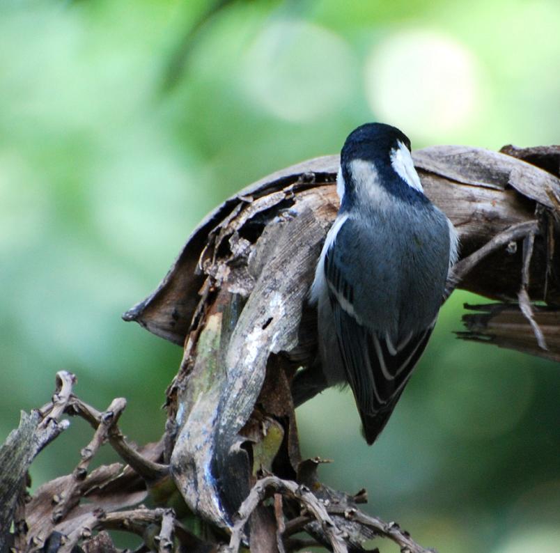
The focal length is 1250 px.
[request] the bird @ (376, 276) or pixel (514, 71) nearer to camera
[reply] the bird @ (376, 276)
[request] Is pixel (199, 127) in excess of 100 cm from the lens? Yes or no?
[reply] No
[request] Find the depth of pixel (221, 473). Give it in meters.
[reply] It's about 0.371 m away.
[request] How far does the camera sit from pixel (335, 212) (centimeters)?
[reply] Maybe 45.8 cm.
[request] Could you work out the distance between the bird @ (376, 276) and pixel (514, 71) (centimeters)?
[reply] Looks like 17.6 cm.
